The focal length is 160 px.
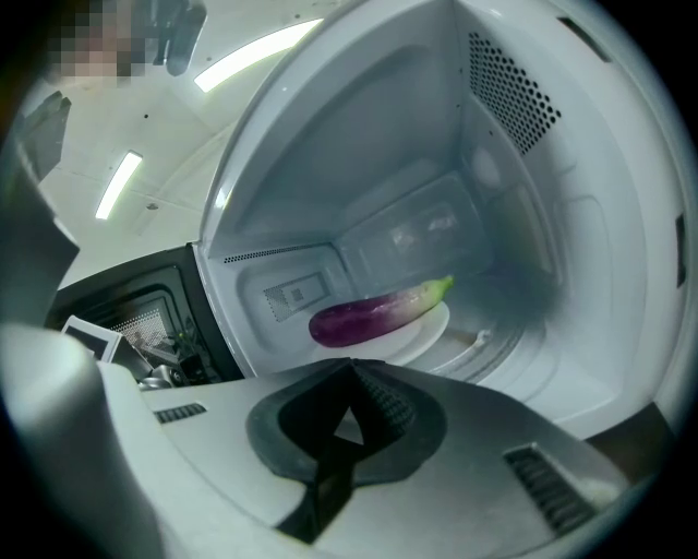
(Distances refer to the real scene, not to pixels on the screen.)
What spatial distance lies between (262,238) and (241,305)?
0.09 meters

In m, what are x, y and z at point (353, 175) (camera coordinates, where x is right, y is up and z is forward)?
(0.004, 0.106, 0.158)

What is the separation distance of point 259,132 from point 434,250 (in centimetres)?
28.7

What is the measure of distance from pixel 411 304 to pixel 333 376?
0.10m

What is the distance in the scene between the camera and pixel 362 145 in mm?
113

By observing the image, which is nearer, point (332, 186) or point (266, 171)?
point (266, 171)

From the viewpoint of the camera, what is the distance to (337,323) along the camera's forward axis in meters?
0.16

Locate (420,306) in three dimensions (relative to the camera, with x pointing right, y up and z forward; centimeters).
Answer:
(6.6, -2.9, 14.8)

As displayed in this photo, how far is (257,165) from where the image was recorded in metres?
0.08

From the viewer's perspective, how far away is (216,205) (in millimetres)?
112

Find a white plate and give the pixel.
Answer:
(420, 337)

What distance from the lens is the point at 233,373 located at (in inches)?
5.90

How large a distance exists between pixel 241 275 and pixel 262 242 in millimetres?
50

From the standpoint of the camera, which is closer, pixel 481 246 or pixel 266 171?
pixel 266 171

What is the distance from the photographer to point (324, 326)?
6.51 inches

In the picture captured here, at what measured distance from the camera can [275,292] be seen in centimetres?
24.3

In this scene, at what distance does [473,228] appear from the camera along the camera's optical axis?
221mm

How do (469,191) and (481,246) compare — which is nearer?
(469,191)

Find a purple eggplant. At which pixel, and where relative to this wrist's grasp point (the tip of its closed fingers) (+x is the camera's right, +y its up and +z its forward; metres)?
(376,313), offset (0.032, 0.017, 0.046)
